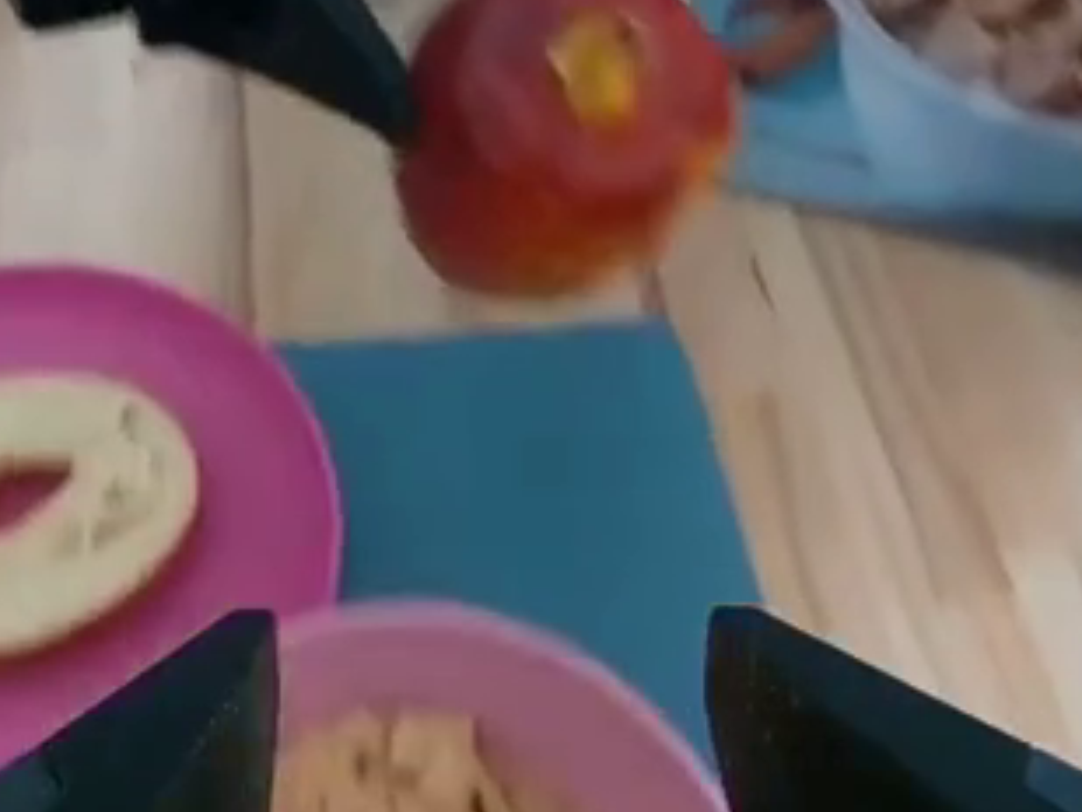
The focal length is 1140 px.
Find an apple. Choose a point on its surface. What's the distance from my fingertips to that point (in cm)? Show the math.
Where the fingertips would meet: at (508, 653), depth ≈ 10.9 cm
Apple: at (572, 75), depth ≈ 22.5 cm
Ahead = object depth − fingertip depth = 22.5 − 10.9 = 11.6 cm
Right of the fingertips ≈ 2.4 cm
Down from the fingertips ≈ -9.5 cm
Straight-line distance = √(ahead² + right² + down²) = √(11.6² + 2.4² + (-9.5)²) = 15.2 cm
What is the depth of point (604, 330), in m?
0.399
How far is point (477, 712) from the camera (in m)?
0.282
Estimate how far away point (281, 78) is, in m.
0.260
